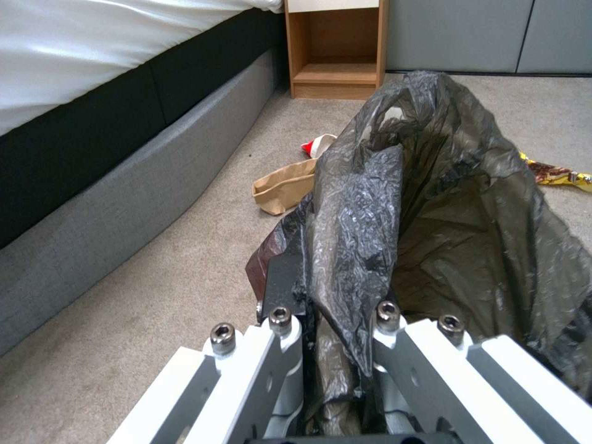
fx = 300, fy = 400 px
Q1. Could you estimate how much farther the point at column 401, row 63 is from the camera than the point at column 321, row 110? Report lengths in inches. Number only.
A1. 7.5

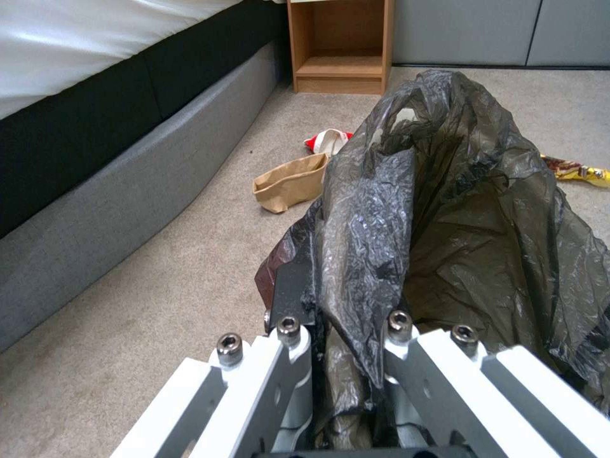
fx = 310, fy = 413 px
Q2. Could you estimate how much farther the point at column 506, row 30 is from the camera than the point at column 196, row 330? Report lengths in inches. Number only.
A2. 24.4

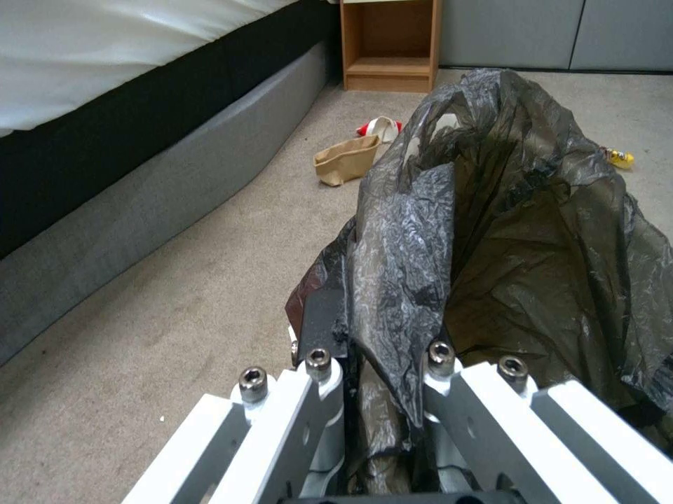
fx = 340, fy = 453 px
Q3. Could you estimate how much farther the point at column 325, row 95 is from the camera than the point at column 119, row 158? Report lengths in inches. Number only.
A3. 28.8

